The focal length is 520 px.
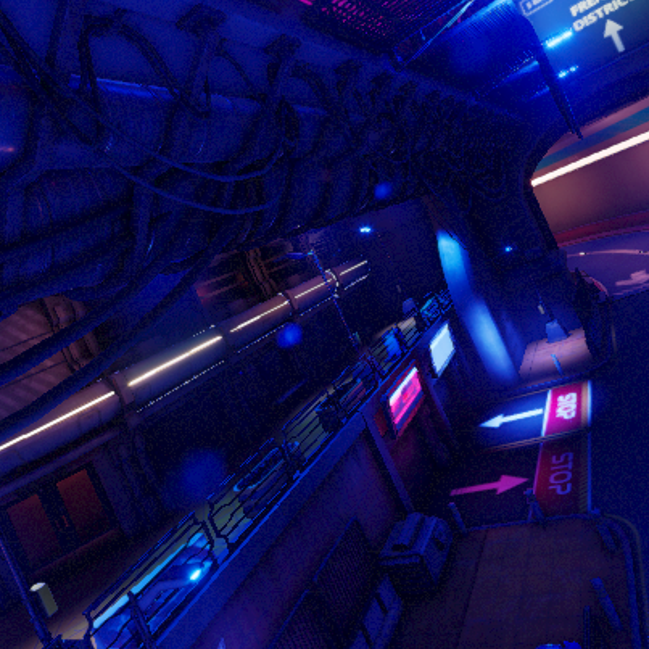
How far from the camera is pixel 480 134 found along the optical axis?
17580 mm

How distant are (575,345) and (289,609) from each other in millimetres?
20970

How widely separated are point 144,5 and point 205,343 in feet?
53.0

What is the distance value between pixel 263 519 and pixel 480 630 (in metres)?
5.82

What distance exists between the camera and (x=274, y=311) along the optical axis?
77.3 feet

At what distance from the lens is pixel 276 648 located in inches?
456

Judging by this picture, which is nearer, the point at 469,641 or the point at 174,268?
the point at 174,268

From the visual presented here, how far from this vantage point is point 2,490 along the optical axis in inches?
589

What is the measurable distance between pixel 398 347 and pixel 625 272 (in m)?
23.7

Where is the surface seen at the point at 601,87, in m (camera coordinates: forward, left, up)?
(25.96, -15.12, 12.94)

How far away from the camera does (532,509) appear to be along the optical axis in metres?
16.8

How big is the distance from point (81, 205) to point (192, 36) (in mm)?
2138

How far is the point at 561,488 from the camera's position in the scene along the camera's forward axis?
670 inches

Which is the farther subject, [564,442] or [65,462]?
[564,442]

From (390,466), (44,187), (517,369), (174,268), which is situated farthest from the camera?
(517,369)

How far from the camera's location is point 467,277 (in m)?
25.7

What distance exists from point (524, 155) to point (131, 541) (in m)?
26.3

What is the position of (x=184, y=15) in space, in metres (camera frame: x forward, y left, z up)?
(4.59, 1.34, 2.96)

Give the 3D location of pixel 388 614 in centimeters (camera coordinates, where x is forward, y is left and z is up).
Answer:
(1467, -173, -742)

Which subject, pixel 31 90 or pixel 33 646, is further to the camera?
pixel 33 646

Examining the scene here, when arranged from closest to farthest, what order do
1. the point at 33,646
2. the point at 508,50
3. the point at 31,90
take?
the point at 31,90, the point at 508,50, the point at 33,646

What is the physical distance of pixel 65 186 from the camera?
526 centimetres

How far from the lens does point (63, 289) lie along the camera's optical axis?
19.1ft
